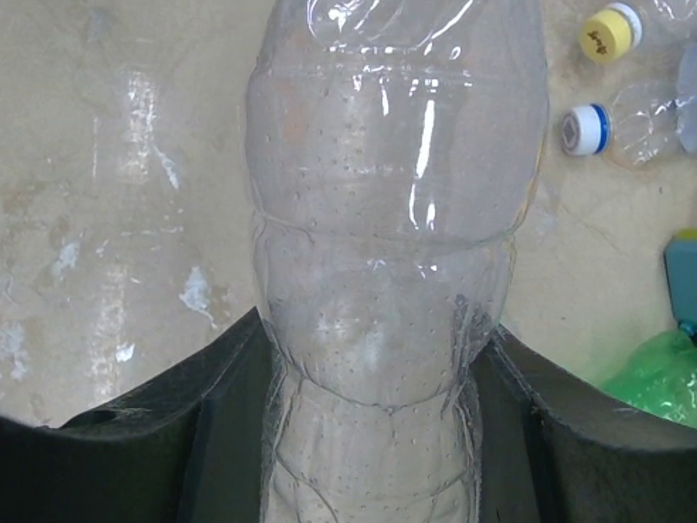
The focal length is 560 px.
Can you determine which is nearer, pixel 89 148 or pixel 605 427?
pixel 605 427

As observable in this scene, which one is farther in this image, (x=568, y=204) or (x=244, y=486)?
(x=568, y=204)

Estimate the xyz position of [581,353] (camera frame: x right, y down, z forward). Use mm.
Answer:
(145, 57, 340)

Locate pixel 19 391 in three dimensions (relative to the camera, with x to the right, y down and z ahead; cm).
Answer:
(-16.7, 6.6, 29.0)

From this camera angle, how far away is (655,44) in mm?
330

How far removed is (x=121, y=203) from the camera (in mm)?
306

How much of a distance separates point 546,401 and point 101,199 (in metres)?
0.282

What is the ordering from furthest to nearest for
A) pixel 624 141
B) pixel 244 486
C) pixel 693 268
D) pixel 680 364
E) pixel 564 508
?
pixel 624 141 > pixel 693 268 > pixel 680 364 > pixel 244 486 > pixel 564 508

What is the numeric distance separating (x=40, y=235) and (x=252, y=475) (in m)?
0.245

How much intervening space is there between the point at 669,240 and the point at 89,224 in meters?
0.355

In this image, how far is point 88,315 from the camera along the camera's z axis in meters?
0.298

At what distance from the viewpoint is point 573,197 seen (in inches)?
13.72

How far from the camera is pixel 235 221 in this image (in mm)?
315

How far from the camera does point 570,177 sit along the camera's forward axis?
0.350 metres

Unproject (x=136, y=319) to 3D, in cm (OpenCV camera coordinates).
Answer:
(-11.2, 3.1, 30.2)

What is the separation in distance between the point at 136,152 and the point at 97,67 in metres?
0.053

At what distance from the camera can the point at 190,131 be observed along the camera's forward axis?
12.42 inches

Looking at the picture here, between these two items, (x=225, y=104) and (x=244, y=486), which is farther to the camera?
(x=225, y=104)

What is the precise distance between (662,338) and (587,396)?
26.7cm

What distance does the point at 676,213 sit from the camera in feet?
1.181

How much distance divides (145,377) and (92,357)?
0.029m

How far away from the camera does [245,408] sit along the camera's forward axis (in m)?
0.100

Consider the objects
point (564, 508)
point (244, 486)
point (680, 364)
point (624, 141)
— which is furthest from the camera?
point (624, 141)
